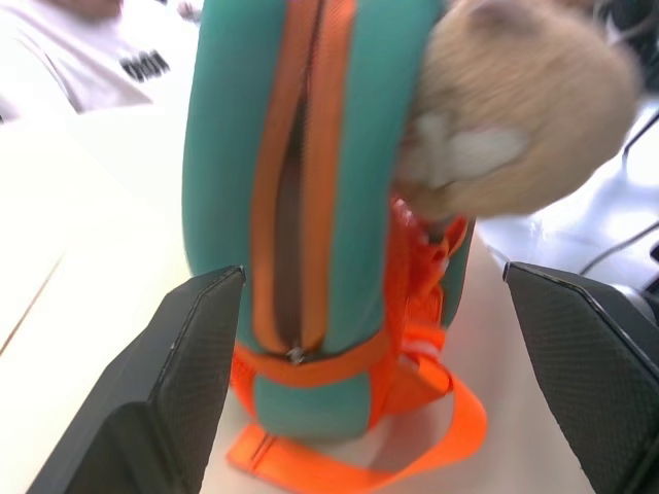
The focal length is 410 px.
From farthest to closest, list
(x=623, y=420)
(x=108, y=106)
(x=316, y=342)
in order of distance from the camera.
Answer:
(x=108, y=106) > (x=316, y=342) > (x=623, y=420)

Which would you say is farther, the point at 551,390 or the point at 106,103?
the point at 106,103

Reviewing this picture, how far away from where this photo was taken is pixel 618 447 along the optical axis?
6.4 cm

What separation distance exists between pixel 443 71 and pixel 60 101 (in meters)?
0.809

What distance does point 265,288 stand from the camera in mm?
130

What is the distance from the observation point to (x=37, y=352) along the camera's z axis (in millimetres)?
295

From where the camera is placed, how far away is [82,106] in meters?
0.695

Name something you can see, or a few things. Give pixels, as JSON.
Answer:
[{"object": "zip", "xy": [293, 206]}]

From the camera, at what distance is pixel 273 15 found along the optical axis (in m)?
0.098

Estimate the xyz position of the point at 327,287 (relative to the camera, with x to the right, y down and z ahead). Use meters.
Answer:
(-0.001, 0.012, 0.127)

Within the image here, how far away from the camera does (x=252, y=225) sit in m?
0.123

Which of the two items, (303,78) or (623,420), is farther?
(303,78)

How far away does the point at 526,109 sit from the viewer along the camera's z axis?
0.372 feet

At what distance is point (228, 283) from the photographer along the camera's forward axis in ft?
0.291

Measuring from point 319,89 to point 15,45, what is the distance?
3.000 feet

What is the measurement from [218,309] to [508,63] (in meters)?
0.100

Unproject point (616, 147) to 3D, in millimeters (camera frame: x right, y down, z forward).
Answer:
(91, -32, 127)
